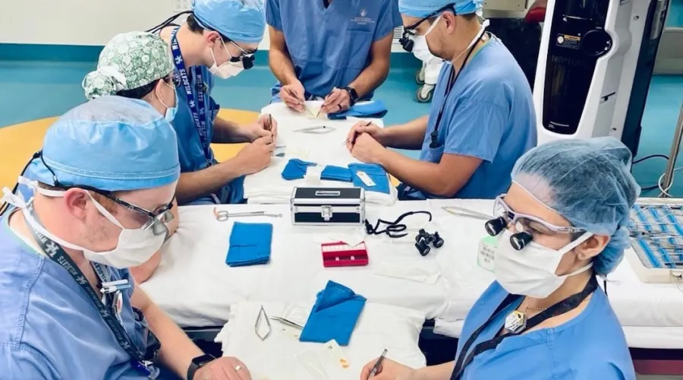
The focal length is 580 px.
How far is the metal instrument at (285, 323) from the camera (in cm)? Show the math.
Edges: (271, 316), (302, 329)
Real span ~ 8.4 cm
Span in pixels = sqrt((302 - 271)**2 + (329 - 316)**2) = 34 px
Distance from the camera = focal length * real span / span in pixels = 580 * 8.4 / 34 = 143.3 cm
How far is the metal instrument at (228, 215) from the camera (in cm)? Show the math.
Edges: (213, 212), (281, 217)
Real span ~ 22.9 cm
Span in pixels = sqrt((281 - 213)**2 + (217 - 212)**2) = 68 px
Distance from the camera = focal length * real span / span in pixels = 580 * 22.9 / 68 = 195.3 cm
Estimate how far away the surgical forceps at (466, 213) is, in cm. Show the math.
Edges: (441, 208), (491, 217)
Real span ~ 16.9 cm
Span in pixels = sqrt((491 - 441)**2 + (217 - 208)**2) = 51 px
Distance from the camera = focal length * real span / span in pixels = 580 * 16.9 / 51 = 192.2 cm
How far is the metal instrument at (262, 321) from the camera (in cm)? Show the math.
Edges: (261, 305), (263, 340)
Real span ~ 8.9 cm
Span in pixels = sqrt((263 - 261)**2 + (340 - 305)**2) = 35 px
Distance from the camera = focal length * real span / span in pixels = 580 * 8.9 / 35 = 147.5 cm
